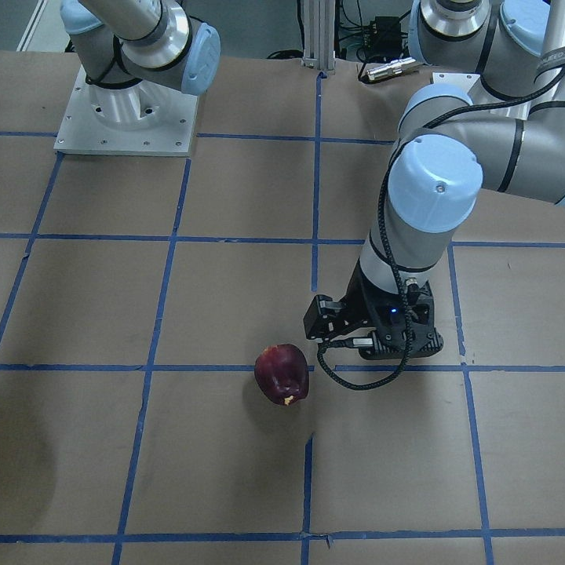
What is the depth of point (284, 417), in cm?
81.3
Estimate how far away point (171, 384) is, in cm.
83.1
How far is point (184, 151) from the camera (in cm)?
104.9
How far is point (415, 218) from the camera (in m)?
0.470
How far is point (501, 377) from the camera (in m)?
0.861
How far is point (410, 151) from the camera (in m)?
0.457
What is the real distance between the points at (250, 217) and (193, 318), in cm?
21.7
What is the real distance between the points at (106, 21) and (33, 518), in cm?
68.1
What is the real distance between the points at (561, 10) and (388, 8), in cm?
203.9
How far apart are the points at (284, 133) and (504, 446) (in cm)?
71.8
